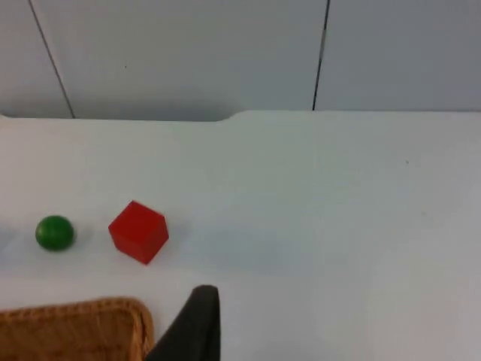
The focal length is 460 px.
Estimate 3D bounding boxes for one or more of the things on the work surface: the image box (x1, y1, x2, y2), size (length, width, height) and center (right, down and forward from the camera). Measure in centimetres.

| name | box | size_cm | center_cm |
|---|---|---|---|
| red cube | [108, 201, 168, 265] | [5.3, 5.1, 4.7] | [-12.1, 6.8, 55.2] |
| green ball | [35, 215, 74, 251] | [3.9, 3.3, 3.9] | [-22.2, 7.0, 55.8] |

